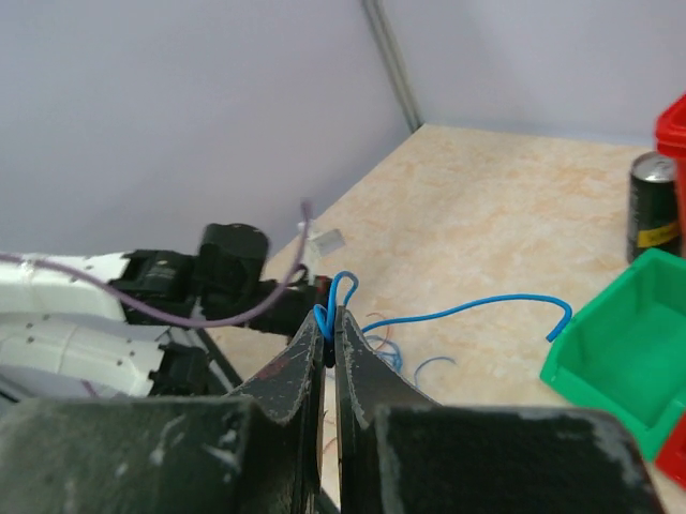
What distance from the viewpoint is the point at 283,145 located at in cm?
89.9

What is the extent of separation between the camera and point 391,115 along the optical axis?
3.389 feet

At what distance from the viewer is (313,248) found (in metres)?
0.502

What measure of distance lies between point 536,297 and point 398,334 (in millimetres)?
196

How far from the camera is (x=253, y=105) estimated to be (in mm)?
835

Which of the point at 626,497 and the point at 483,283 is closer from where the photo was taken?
the point at 626,497

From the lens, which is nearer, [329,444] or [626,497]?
[626,497]

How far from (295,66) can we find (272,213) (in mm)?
309

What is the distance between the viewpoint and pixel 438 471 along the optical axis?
31 millimetres

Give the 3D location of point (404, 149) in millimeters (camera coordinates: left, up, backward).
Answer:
(-145, 262, -988)

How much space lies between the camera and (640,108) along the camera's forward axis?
645 mm

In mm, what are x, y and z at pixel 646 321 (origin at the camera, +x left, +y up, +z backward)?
(-345, -69, -470)

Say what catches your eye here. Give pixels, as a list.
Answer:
- blue cable (479, 302)

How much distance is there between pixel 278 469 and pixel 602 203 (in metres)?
0.709

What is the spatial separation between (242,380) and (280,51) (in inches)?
24.81

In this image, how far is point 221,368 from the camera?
2.408 feet

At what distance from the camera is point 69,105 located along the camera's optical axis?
0.667 metres

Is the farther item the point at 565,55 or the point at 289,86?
the point at 289,86
